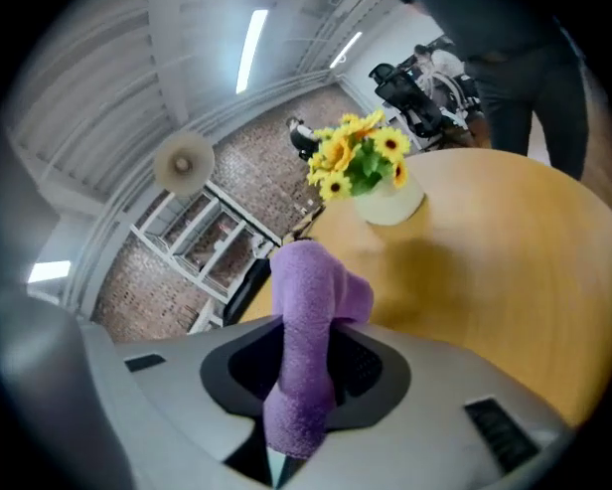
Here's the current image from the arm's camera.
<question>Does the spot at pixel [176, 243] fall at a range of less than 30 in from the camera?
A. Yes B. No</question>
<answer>B</answer>
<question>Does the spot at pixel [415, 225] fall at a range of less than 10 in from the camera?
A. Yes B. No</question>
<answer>A</answer>
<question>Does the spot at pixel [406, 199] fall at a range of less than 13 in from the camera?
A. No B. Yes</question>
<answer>B</answer>
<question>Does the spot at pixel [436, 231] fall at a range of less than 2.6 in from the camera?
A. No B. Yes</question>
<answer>A</answer>
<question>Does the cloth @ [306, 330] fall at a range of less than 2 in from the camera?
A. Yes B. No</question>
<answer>B</answer>
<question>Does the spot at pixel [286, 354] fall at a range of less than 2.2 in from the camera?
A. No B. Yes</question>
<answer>A</answer>
